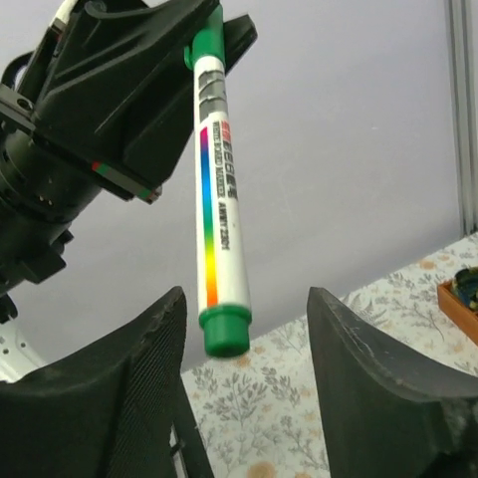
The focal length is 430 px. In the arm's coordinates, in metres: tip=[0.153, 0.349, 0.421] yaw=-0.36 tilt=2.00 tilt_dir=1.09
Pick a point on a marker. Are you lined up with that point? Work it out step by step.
Marker: pixel (221, 271)
Going straight down, the gripper lands at: (248, 296)
Error right in the picture ~ 0.005 m (measured parallel to the ground, though from here the point appears left of the landing spot)
Error up in the picture ~ -0.050 m (measured parallel to the ground, though from here the point appears above the landing spot)
Picture right, in the arm's axes = (cos(yaw), sin(yaw)) = (cos(-0.36), sin(-0.36)) = (0.936, -0.352)
Picture up, in the arm's axes = (-sin(yaw), cos(yaw)) = (0.352, 0.936)
Move = error right * picture right + error up * picture up = 0.005 * (0.936, -0.352) + (-0.050) * (0.352, 0.936) = (-0.013, -0.049) m
Goal = tip + move = (0.153, 0.349) + (-0.013, -0.049) = (0.140, 0.300) m
Length of the move = sqrt((-0.013)**2 + (-0.049)**2) = 0.051 m
Lined up (within 0.02 m)? 0.051 >= 0.02, so no
